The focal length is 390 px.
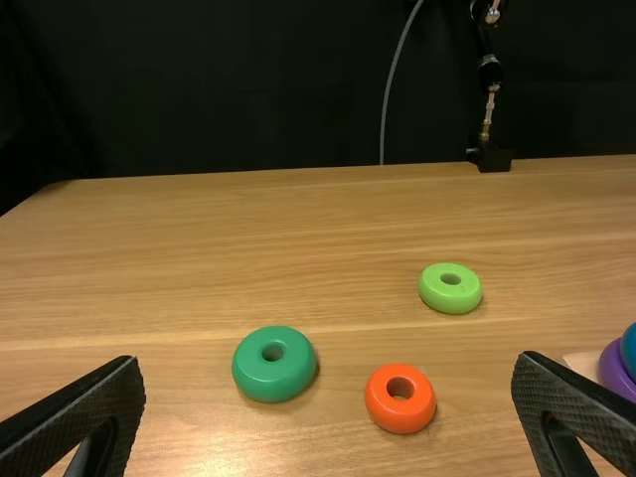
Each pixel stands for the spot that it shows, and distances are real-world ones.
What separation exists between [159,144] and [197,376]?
0.538m

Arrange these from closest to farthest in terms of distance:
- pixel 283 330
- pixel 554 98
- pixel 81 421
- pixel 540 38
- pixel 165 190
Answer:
pixel 81 421
pixel 283 330
pixel 165 190
pixel 540 38
pixel 554 98

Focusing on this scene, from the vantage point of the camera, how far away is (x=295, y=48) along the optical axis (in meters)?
0.622

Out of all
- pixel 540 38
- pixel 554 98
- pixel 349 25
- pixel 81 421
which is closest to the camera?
pixel 81 421

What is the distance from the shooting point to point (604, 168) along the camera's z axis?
0.577 meters

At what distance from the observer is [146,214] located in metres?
0.498

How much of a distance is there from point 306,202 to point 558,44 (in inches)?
21.09

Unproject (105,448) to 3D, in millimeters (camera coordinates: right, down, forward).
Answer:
(-38, 37, 67)

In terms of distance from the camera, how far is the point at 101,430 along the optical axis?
0.067 meters

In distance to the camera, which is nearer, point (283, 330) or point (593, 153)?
point (283, 330)

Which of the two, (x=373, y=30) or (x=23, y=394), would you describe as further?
(x=373, y=30)

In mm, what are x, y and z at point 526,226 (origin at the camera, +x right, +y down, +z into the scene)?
(233, -12, 440)

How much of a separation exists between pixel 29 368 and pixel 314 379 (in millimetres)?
213

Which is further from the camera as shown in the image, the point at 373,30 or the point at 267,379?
the point at 373,30

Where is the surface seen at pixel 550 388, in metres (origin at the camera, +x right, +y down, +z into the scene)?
(0.041, 0.027, 0.069)

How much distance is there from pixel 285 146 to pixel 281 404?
1.736 feet

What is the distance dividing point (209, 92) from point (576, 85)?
0.652 m

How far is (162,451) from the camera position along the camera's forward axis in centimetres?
22.8

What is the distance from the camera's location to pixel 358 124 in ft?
2.257

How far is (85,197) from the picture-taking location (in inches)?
21.70

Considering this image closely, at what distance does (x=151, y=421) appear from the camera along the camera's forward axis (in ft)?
0.805

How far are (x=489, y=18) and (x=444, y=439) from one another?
1.559 ft

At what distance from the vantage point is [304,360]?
260 mm
